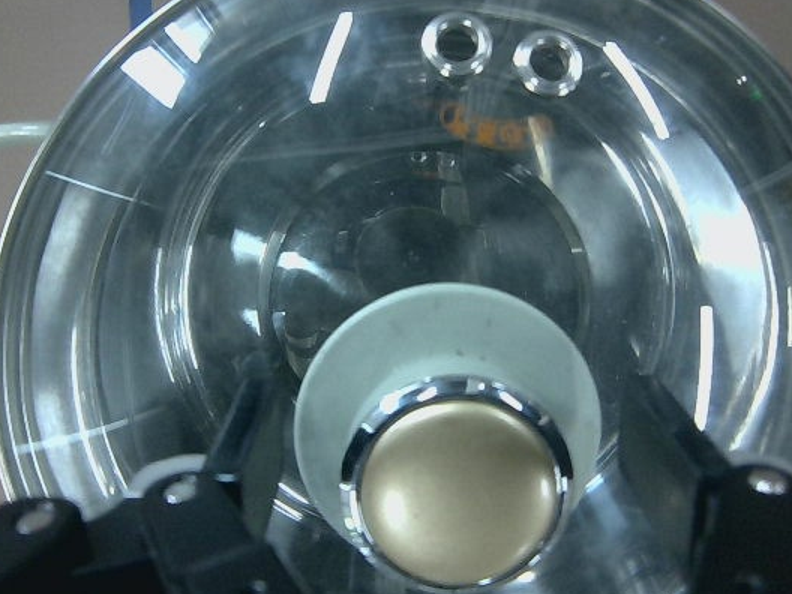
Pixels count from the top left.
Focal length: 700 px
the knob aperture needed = 37 mm
